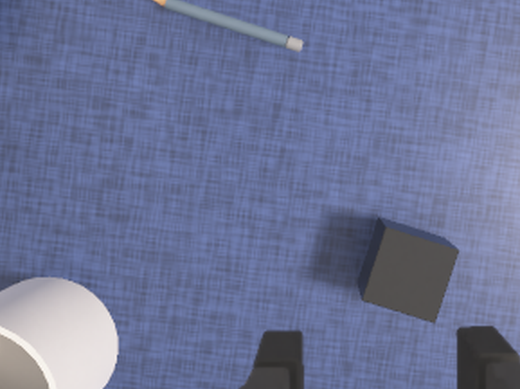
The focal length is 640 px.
Question: So is the pen left of the fingers, or right of them?
[1] left
[2] right
Answer: 1

Question: How much farther forward along the gripper's axis is the pen than the fingertips?
[1] 16.7 cm
[2] 35.5 cm
[3] 51.7 cm
[4] 24.4 cm
Answer: 4

Question: Determine the axial distance between the fingertips and the cube at x=407, y=269.
[1] 10.4 cm
[2] 21.2 cm
[3] 2.5 cm
[4] 5.1 cm
Answer: 2

Question: How far left or right of the fingertips is the cube at x=407, y=269?
[1] left: 3.3 cm
[2] right: 3.3 cm
Answer: 2

